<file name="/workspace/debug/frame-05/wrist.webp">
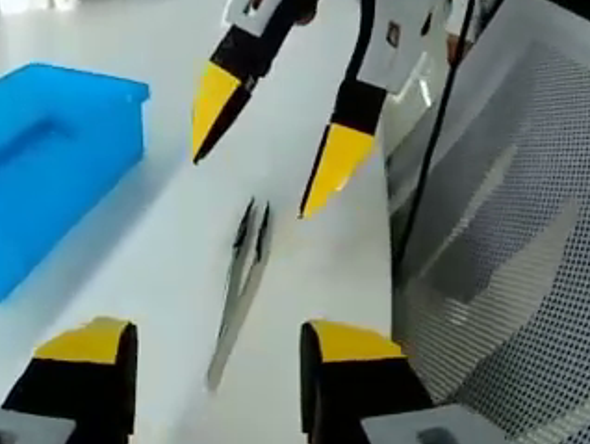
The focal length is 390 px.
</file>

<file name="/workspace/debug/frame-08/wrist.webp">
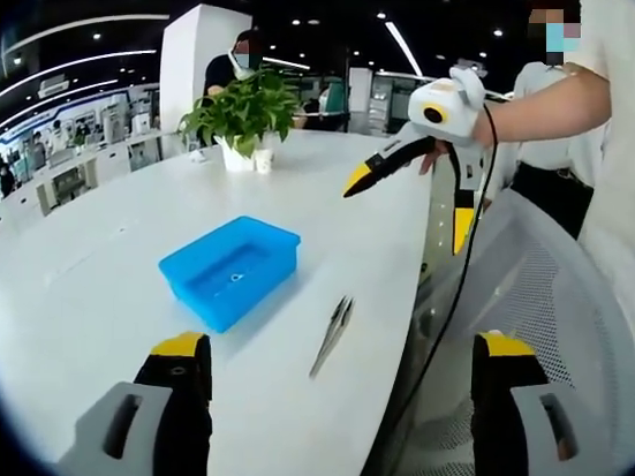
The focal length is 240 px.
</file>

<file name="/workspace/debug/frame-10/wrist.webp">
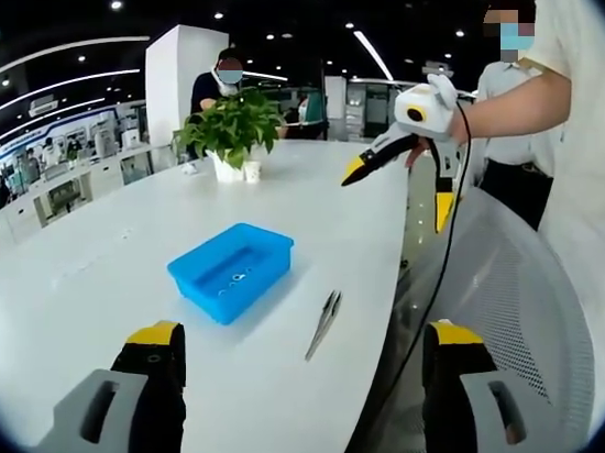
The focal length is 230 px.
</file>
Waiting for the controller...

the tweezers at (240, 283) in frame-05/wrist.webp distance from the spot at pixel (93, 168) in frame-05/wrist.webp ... 106 mm
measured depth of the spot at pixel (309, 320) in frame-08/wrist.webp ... 271 mm
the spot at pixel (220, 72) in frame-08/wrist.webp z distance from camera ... 1154 mm
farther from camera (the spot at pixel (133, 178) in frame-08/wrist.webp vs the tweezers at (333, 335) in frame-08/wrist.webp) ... the spot at pixel (133, 178) in frame-08/wrist.webp
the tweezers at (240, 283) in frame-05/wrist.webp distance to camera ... 197 mm
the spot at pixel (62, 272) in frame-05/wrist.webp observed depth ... 177 mm
